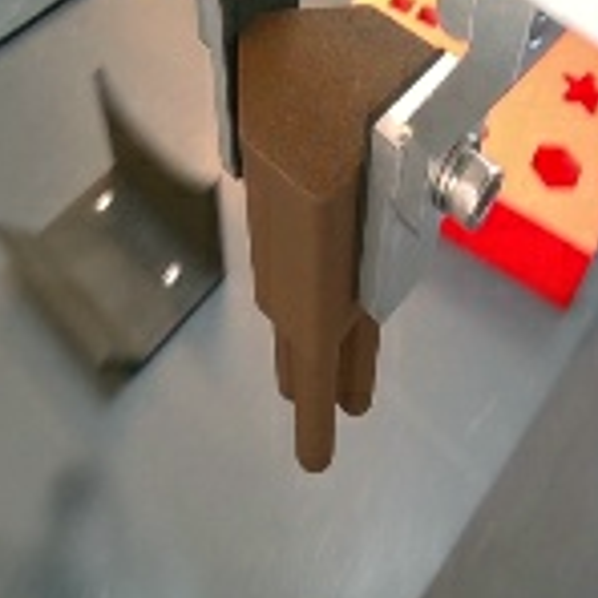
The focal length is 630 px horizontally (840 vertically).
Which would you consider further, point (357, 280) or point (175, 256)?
point (175, 256)

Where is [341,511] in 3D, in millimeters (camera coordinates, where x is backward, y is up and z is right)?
(-381, -97, 26)

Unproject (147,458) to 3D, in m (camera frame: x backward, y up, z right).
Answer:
(-0.392, -0.075, -0.095)

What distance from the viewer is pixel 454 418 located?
41.1 centimetres

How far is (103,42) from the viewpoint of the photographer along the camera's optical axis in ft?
1.866

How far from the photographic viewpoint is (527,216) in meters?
0.426

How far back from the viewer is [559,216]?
425 millimetres

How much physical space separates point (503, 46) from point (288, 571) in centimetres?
30.7

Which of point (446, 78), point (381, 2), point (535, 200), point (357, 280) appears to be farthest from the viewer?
point (381, 2)

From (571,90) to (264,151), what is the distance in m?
0.451

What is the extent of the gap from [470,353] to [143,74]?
1.079 ft

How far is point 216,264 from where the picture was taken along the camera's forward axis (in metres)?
0.444

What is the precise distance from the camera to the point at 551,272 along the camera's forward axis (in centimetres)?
43.9

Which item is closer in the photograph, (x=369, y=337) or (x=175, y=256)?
(x=369, y=337)

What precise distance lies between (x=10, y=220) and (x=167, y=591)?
0.830ft

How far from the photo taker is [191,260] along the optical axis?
1.486 feet

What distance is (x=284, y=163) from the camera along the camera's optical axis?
0.368ft

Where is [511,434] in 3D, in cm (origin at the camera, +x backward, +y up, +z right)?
(-40.8, -6.6, 13.8)

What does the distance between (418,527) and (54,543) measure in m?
0.217

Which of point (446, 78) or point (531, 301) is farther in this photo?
point (531, 301)

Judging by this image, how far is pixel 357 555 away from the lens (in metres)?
0.369

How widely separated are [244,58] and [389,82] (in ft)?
0.098

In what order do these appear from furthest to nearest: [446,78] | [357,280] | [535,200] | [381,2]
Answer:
1. [381,2]
2. [535,200]
3. [357,280]
4. [446,78]
